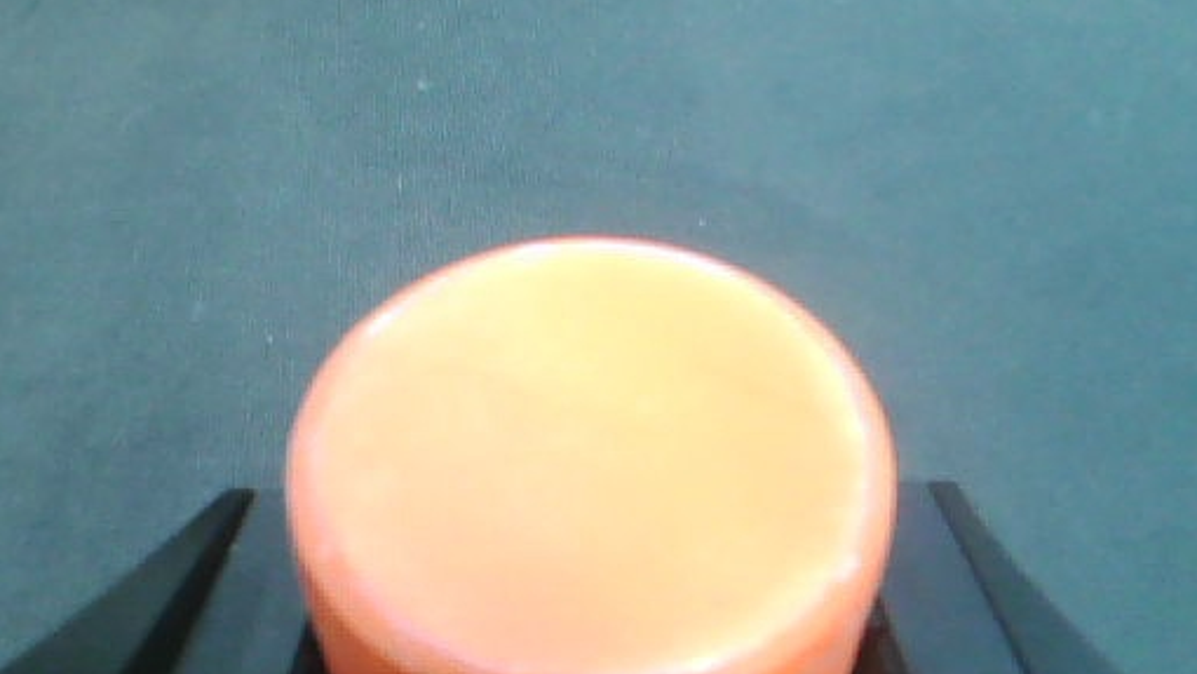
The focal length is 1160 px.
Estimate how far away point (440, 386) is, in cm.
9.6
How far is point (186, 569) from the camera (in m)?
0.097
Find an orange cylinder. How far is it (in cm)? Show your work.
Pixel: (590, 470)
Edges: (294, 541), (888, 541)
Size in the image = 888 - 294 = 594 px
True size ~ 4.3 cm
Depth = focal length * true size / size in the image = 1160 * 4.3 / 594 = 8.4 cm
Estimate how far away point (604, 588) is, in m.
0.081
